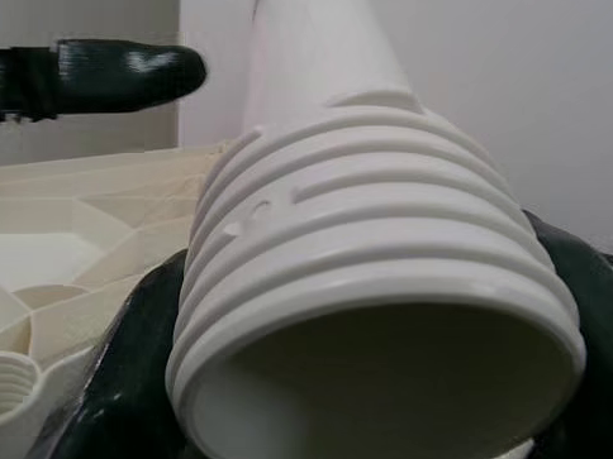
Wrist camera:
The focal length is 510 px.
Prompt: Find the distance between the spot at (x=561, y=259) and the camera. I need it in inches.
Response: It's roughly 2.7 inches from the lens.

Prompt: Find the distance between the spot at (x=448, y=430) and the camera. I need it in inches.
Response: It's roughly 2.7 inches from the lens.

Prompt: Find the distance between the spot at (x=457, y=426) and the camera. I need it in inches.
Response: It's roughly 2.7 inches from the lens.

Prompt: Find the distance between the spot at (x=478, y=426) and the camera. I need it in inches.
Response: It's roughly 2.7 inches from the lens.

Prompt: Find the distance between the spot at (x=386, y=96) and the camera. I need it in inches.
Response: It's roughly 2.7 inches from the lens.

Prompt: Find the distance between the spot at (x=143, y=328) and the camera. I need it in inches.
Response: It's roughly 2.6 inches from the lens.

